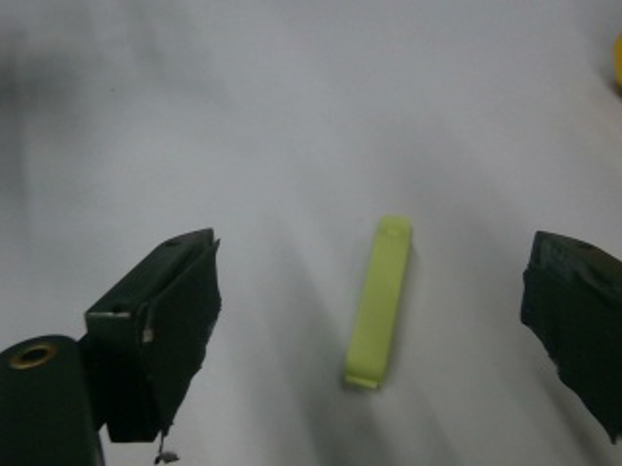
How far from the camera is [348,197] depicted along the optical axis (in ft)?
0.59

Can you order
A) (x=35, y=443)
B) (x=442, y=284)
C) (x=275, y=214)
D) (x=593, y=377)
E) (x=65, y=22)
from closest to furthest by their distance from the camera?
(x=35, y=443) → (x=593, y=377) → (x=442, y=284) → (x=275, y=214) → (x=65, y=22)

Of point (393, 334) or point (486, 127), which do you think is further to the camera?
point (486, 127)

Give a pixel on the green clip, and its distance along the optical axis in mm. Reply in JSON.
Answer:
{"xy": [380, 299], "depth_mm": 145}

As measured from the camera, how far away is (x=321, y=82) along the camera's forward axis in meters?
0.22

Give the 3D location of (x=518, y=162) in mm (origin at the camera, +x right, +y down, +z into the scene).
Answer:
(93, -32, 185)

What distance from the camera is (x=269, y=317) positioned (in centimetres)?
15.5

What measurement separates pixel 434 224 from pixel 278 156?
7.6 centimetres

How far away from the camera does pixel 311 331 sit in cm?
15.2

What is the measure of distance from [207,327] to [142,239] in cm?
10.1

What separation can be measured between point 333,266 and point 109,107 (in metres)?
0.14

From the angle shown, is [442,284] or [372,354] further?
[442,284]

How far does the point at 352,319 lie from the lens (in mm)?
153

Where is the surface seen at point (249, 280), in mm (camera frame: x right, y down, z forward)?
(-23, 18, 163)

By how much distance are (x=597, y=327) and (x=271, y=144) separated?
0.16 metres

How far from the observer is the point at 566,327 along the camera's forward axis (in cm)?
7.9

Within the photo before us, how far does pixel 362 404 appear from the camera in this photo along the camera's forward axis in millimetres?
138

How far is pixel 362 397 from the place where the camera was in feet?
0.46
